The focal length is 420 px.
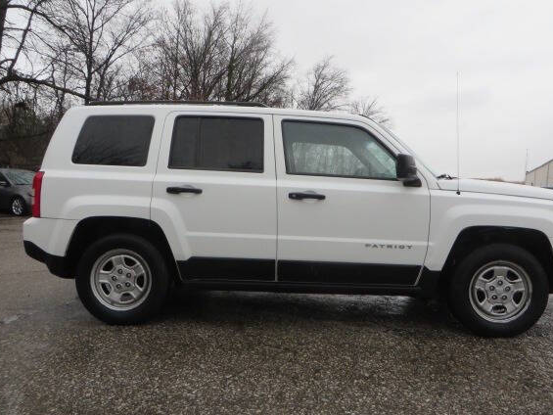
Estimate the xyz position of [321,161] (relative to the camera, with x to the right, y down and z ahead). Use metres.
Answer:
(0.40, -0.41, 3.66)

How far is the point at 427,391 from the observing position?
267 centimetres

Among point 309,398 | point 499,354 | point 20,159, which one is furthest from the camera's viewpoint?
point 20,159

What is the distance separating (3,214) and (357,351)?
14.4m

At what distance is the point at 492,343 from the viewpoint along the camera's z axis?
11.3 feet

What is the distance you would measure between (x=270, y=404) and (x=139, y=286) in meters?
1.79

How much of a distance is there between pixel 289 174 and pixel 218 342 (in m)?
1.50

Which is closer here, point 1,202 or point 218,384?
point 218,384

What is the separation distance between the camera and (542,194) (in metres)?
3.52

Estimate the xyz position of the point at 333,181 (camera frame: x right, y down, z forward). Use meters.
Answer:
(0.49, -0.22, 3.56)

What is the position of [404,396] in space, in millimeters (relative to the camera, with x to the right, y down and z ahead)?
(807, 1192, 2611)

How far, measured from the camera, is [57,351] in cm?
325

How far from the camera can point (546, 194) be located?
3522 mm

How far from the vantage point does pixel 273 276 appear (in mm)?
3636

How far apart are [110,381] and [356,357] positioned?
1.73 m

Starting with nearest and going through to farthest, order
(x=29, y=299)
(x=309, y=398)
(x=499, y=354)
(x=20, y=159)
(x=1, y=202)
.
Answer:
(x=309, y=398), (x=499, y=354), (x=29, y=299), (x=1, y=202), (x=20, y=159)

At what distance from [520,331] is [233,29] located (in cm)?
2752

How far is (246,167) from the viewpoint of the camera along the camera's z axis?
3642 millimetres

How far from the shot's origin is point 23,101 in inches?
746

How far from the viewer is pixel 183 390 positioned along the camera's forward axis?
269 cm

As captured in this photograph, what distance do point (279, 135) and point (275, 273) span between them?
1.21 metres

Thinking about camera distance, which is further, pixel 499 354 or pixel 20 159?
pixel 20 159

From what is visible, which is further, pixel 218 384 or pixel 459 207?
pixel 459 207
